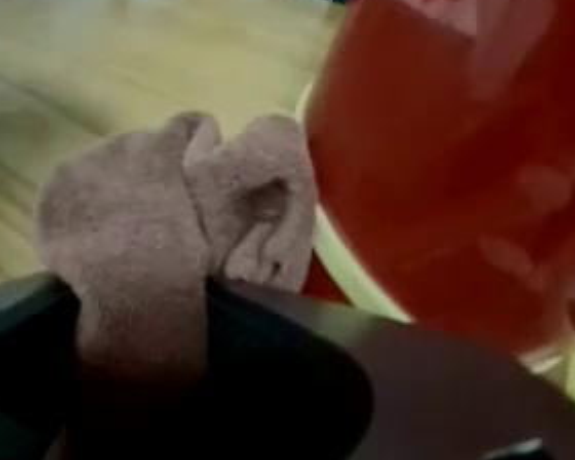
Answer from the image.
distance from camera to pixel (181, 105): 18.6 cm
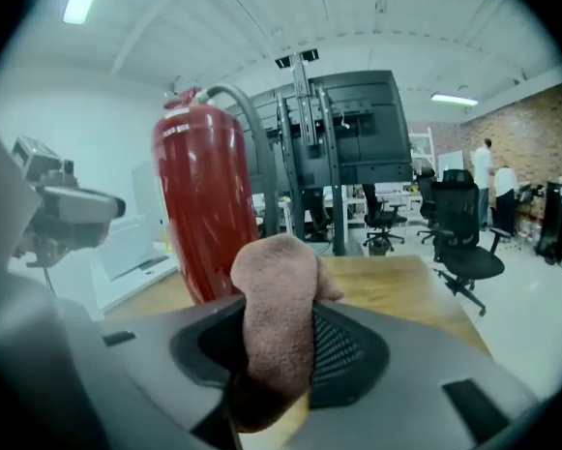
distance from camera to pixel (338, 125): 64.0 cm
